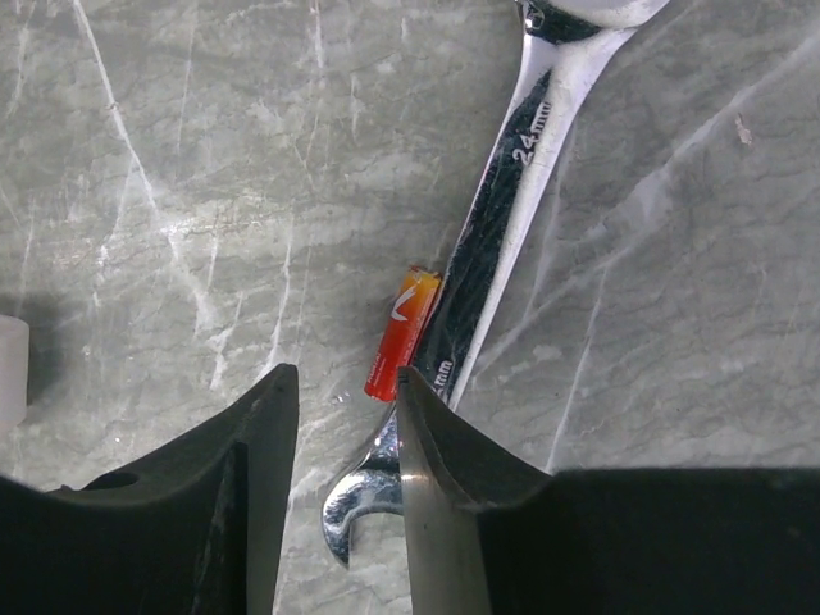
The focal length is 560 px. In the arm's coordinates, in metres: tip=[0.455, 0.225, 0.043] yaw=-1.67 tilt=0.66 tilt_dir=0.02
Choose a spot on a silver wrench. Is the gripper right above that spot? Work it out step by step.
Silver wrench: at (572, 41)
Spot straight below the gripper: (356, 341)
Gap right in the picture ≈ 0.060 m
Gap up in the picture ≈ 0.087 m
Picture right, in the arm's axes = (cos(yaw), sin(yaw)) = (cos(-1.67), sin(-1.67)) = (-0.099, -0.995)
Picture up, in the arm's axes = (-sin(yaw), cos(yaw)) = (0.995, -0.099)
Move = gap right × picture right + gap up × picture up = 0.060 × (-0.099, -0.995) + 0.087 × (0.995, -0.099) = (0.081, -0.068) m
New position = tip + move = (0.455, 0.225) + (0.081, -0.068) = (0.536, 0.157) m
Length of the move = √(0.081² + (-0.068)²) = 0.106 m
Lined up (within 0.02 m)? 0.106 ≥ 0.02, so no
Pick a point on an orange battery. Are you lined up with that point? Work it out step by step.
Orange battery: at (413, 304)
Spot straight below the gripper: (356, 341)
Gap right in the picture ≈ 0.018 m
Gap up in the picture ≈ 0.014 m
Picture right, in the arm's axes = (cos(yaw), sin(yaw)) = (cos(-1.67), sin(-1.67)) = (-0.099, -0.995)
Picture up, in the arm's axes = (-sin(yaw), cos(yaw)) = (0.995, -0.099)
Move = gap right × picture right + gap up × picture up = 0.018 × (-0.099, -0.995) + 0.014 × (0.995, -0.099) = (0.012, -0.019) m
New position = tip + move = (0.455, 0.225) + (0.012, -0.019) = (0.467, 0.206) m
Length of the move = √(0.012² + (-0.019)²) = 0.022 m
Lined up (within 0.02 m)? 0.022 ≥ 0.02, so no
